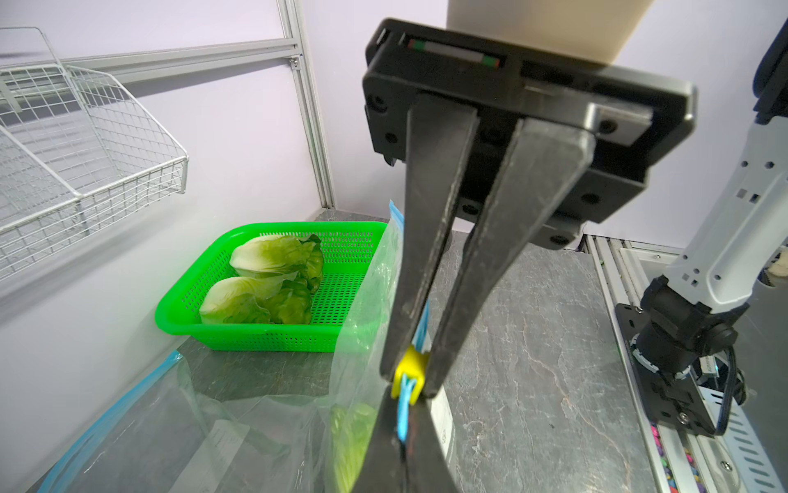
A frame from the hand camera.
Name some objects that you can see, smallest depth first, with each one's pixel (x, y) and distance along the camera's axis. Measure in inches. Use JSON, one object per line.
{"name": "green lettuce", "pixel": [236, 300], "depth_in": 17.0}
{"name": "green lettuce", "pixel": [264, 256], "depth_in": 20.1}

